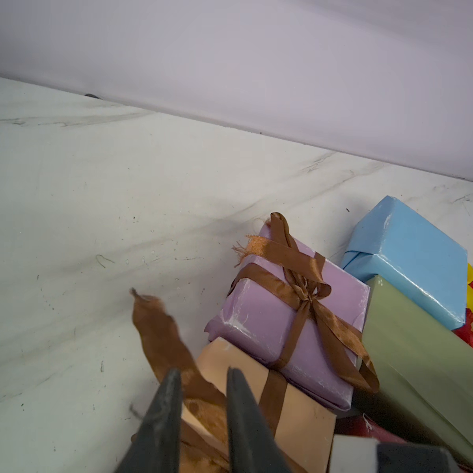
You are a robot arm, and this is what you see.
Query: how far is the hand from the tied brown bow at (307, 295) at the finger tips
Result: Looks like 207 mm.
